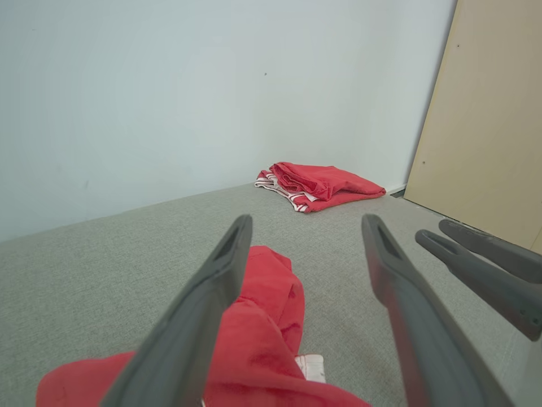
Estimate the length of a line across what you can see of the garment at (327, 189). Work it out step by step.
True size: about 25.6 cm
Endpoints: (254, 183), (383, 195)
Apparent size = sqrt((383 - 254)^2 + (195 - 183)^2) = 130 px
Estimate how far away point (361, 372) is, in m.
0.224
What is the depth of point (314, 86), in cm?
76.1
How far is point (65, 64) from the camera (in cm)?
40.2
